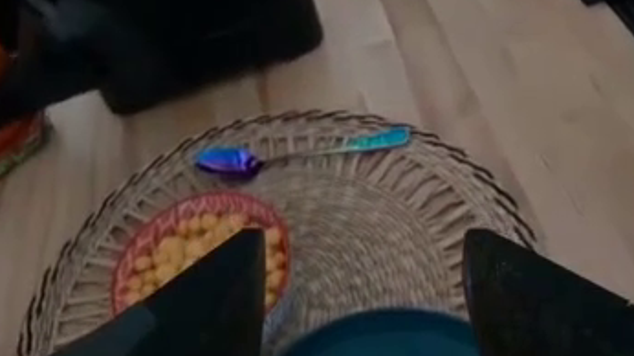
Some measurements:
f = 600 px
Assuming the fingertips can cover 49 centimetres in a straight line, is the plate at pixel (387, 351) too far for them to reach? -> no
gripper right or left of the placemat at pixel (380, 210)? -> left
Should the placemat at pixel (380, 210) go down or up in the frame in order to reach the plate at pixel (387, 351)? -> down
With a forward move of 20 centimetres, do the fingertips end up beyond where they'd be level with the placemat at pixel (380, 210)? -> no
